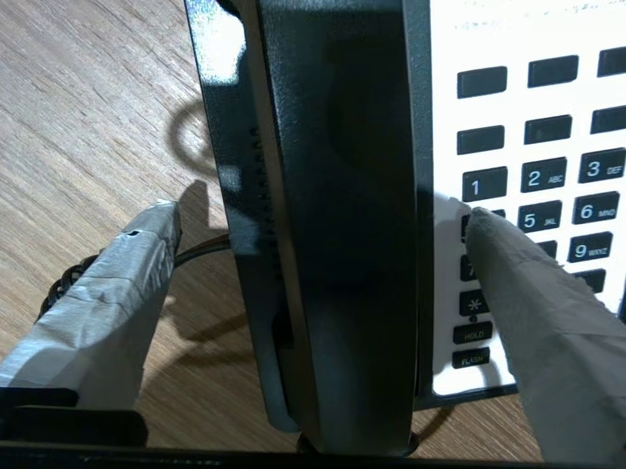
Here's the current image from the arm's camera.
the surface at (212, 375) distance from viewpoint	0.205 meters.
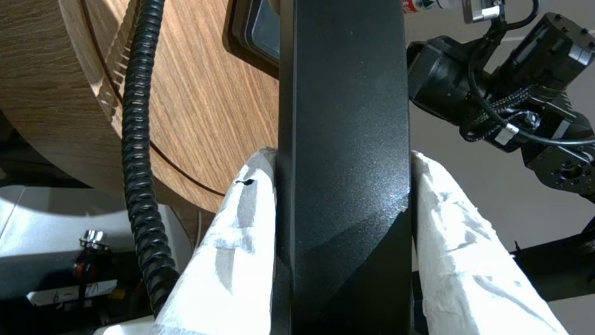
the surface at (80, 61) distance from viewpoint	0.261 meters.
